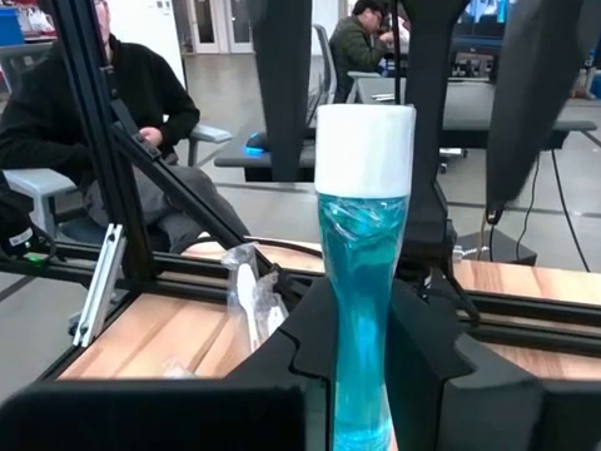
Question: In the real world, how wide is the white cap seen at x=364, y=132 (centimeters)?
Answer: 2.1 cm

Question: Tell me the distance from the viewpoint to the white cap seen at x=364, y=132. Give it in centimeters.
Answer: 8.4 cm

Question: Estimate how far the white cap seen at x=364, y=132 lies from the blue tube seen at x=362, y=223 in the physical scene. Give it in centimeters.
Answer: 1.9 cm

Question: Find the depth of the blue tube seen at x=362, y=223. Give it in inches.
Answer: 3.5 in

